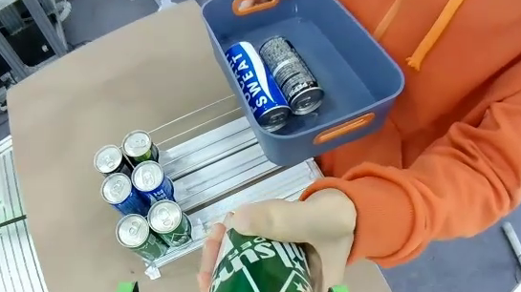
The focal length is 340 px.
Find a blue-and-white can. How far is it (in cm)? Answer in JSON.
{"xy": [149, 178], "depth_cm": 52.4}
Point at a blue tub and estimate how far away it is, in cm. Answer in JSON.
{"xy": [359, 78], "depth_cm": 44.9}
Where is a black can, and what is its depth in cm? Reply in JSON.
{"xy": [302, 92], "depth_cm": 41.3}
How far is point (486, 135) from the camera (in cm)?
29.0
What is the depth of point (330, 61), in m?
0.47
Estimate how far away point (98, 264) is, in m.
0.63
